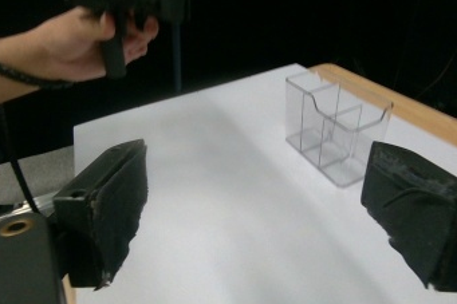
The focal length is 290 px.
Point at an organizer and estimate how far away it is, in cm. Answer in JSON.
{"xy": [338, 114], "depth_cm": 34.9}
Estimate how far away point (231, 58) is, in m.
1.294
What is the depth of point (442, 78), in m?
1.355
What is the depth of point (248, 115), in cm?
51.6
